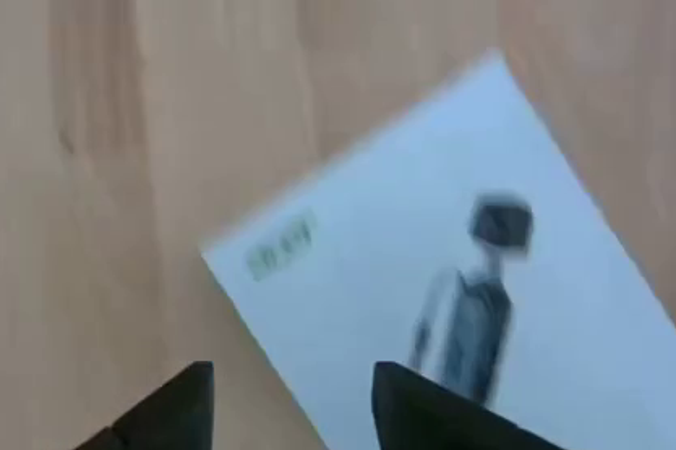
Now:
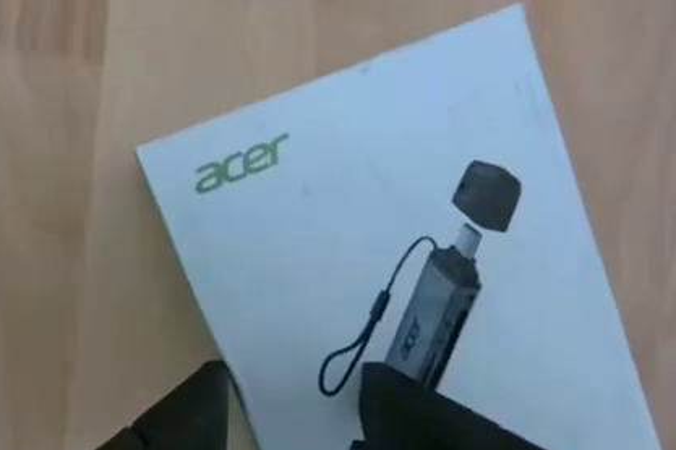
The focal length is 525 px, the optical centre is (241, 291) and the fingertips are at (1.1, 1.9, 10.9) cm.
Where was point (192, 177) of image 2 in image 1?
[247, 267]
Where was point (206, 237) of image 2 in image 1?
[268, 314]
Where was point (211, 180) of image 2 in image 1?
[263, 266]
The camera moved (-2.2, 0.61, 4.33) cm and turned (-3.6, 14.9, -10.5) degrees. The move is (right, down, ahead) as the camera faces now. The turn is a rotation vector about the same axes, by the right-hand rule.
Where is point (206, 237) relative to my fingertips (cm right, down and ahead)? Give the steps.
In image 1: (268, 314)
Lens distortion: small
With the camera's turn undone = (268, 314) rotated by (3.6, -14.9, 10.5) degrees = (129, 273)
Shift in x = 129 - 206 = -77 px
Pixels from centre = 129 - 241 = -112 px
Depth = (focal length * move right - pixels from centre * move ahead) / shift = (525 * (-2.2) - (-112) * 4.33) / (-77) = (-1155 - (-484.96)) / (-77) = -670.04 / (-77) = 8.7 cm
Right of the camera = (x - centre x) * depth / focal length = (206 - 241) * 8.7 / 525 = -0.6 cm
Down from the camera = (y - centre y) * depth / focal length = (237 - 291) * 8.7 / 525 = -0.9 cm
Offset = (right, down, depth) - fingertips = (-0.6, -0.9, 8.7) - (1.1, 1.9, 10.9) = (-1.7, -2.8, -2.2) cm
Between the fingers? no
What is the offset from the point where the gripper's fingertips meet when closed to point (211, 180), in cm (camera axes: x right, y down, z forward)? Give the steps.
In image 1: (263, 266)
Lens distortion: small
With the camera's turn undone = (263, 266) rotated by (3.6, -14.9, 10.5) degrees = (133, 224)
Shift in x = 133 - 211 = -78 px
Pixels from centre = 133 - 241 = -108 px
Depth = (focal length * move right - pixels from centre * move ahead) / shift = (525 * (-2.2) - (-108) * 4.33) / (-78) = (-1155 - (-467.64)) / (-78) = -687.36 / (-78) = 8.8 cm
Right of the camera = (x - centre x) * depth / focal length = (211 - 241) * 8.8 / 525 = -0.5 cm
Down from the camera = (y - centre y) * depth / focal length = (180 - 291) * 8.8 / 525 = -1.9 cm
Offset = (right, down, depth) - fingertips = (-0.5, -1.9, 8.8) - (1.1, 1.9, 10.9) = (-1.6, -3.8, -2.1) cm
Between the fingers? no
